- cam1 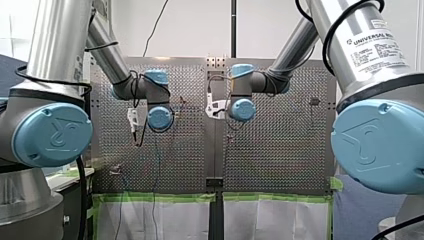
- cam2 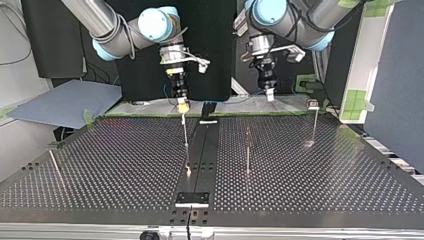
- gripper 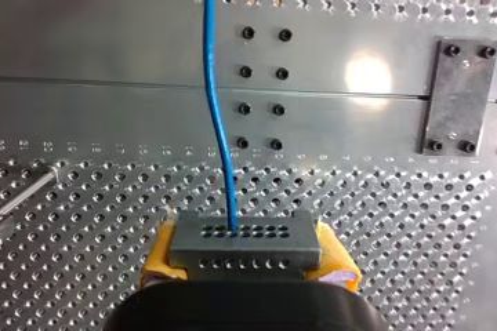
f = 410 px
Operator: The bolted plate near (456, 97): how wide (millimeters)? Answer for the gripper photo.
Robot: 51 mm
